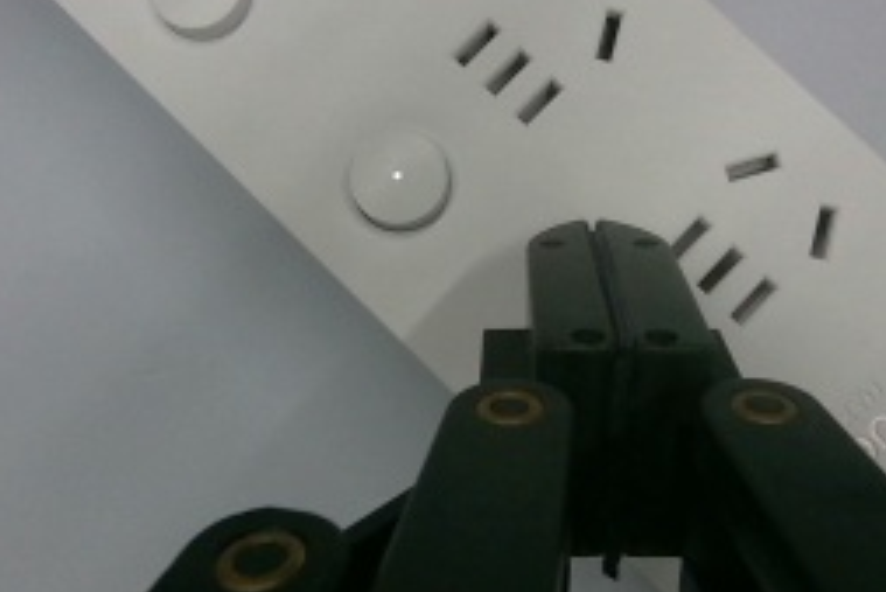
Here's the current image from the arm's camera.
1. Sweeping your eyes across the image from left to right, which do you reach first, the round white push button seen at [397, 180] or the white plastic power strip?
(A) the white plastic power strip
(B) the round white push button
B
2. A point one quarter of the way from the round white push button seen at [397, 180] toward the white plastic power strip lies on which side of the round white push button seen at [397, 180], right or left?
(A) left
(B) right
B
